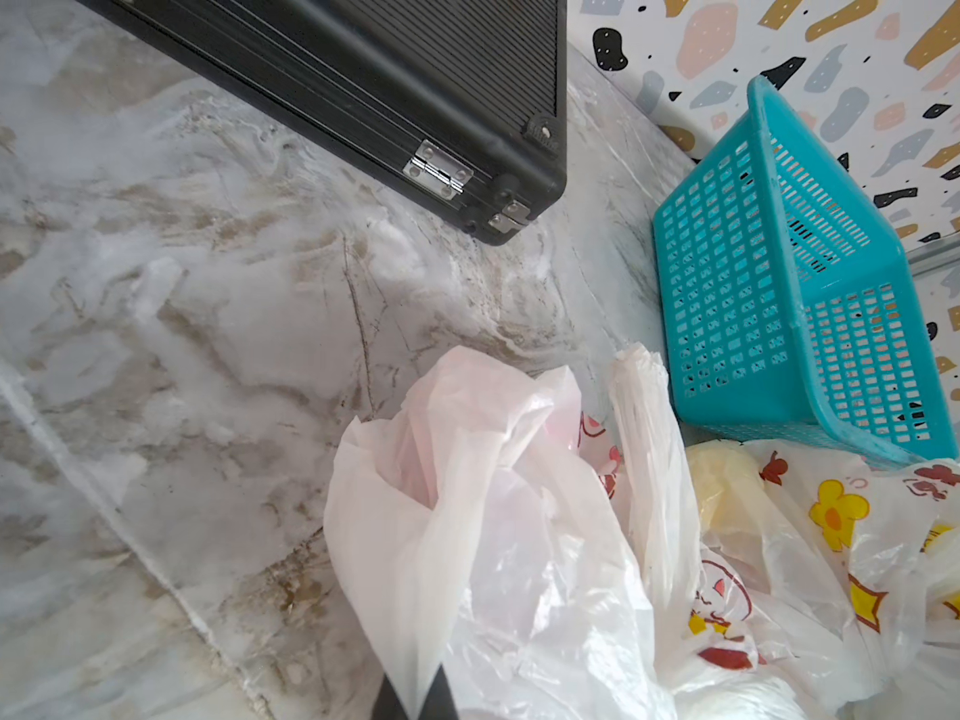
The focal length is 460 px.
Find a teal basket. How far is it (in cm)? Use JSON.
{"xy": [802, 356], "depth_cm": 27.0}
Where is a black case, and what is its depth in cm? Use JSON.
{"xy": [423, 88], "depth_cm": 20.6}
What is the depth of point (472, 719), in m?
0.100
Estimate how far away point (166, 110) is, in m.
0.199
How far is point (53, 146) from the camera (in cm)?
17.4
